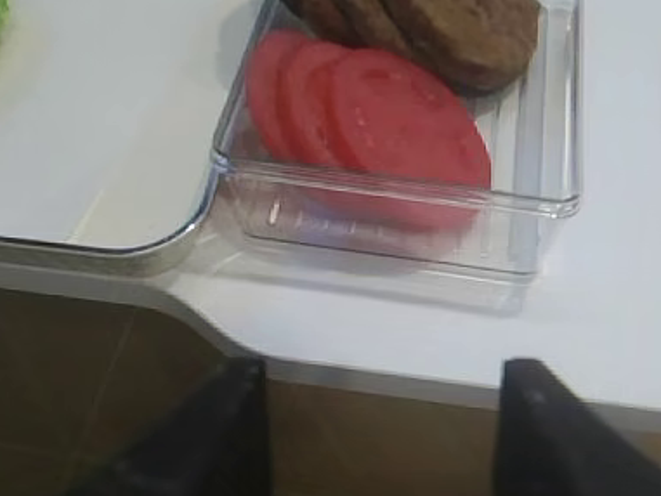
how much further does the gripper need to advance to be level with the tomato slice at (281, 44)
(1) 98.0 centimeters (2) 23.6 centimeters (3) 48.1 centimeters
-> (2) 23.6 centimeters
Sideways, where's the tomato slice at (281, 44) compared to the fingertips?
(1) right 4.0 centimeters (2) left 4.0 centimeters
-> (2) left 4.0 centimeters
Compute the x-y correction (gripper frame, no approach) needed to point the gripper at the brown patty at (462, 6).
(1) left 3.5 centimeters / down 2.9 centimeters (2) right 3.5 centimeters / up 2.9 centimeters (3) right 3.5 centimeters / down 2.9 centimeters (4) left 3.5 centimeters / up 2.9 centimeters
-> (2) right 3.5 centimeters / up 2.9 centimeters
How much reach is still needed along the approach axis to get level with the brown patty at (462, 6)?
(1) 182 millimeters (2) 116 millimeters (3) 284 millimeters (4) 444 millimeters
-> (3) 284 millimeters
